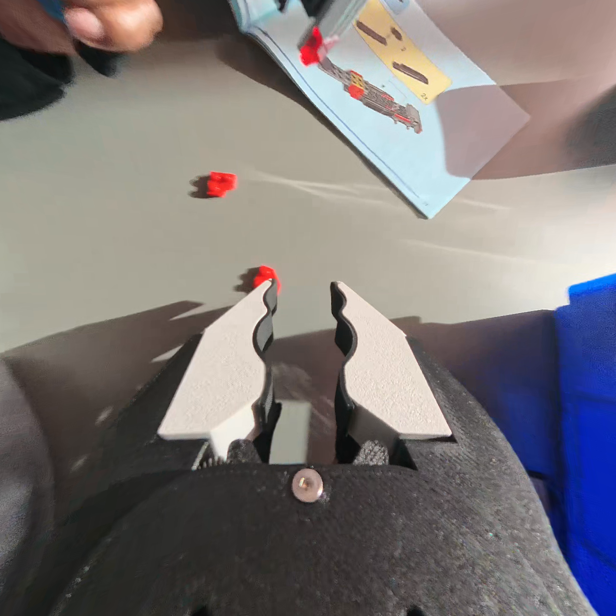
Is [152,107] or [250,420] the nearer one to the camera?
[250,420]

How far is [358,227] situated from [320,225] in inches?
1.06

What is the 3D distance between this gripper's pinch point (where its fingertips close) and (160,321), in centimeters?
9.4

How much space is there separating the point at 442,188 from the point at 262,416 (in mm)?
201

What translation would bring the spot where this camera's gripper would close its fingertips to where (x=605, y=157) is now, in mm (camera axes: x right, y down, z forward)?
(239, -106, 53)

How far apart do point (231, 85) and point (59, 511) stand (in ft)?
0.950

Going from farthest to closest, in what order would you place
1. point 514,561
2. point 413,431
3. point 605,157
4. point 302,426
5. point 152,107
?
point 605,157 → point 152,107 → point 302,426 → point 413,431 → point 514,561

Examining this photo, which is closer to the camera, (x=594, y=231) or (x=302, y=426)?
(x=302, y=426)

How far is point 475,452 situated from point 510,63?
0.305m

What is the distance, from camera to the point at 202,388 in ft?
0.241

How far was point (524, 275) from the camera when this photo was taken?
0.610 feet

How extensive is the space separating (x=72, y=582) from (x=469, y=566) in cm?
6.2

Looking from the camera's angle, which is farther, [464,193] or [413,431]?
[464,193]

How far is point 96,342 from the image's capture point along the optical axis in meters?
0.157

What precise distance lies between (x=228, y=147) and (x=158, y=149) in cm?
4.7

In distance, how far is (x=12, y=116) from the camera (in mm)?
170

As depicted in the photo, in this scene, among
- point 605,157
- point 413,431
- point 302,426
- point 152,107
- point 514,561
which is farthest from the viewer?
point 605,157

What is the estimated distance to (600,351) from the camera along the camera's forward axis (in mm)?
139

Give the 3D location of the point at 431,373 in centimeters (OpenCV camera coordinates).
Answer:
(3.9, 2.1, 8.1)

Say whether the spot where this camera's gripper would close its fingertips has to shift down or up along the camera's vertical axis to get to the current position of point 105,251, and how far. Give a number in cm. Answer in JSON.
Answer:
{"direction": "up", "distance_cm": 2.1}

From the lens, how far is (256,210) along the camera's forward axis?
0.177 metres

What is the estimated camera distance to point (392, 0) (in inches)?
8.04

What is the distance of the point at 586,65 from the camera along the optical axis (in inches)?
8.56

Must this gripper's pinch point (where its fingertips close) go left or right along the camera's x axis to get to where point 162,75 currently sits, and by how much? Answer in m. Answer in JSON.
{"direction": "left", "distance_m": 0.102}

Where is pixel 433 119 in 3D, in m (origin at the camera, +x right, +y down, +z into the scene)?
(0.096, -0.144, 0.197)

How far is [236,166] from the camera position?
18.0 centimetres

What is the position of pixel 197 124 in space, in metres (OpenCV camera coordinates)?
(-0.078, -0.129, 0.181)
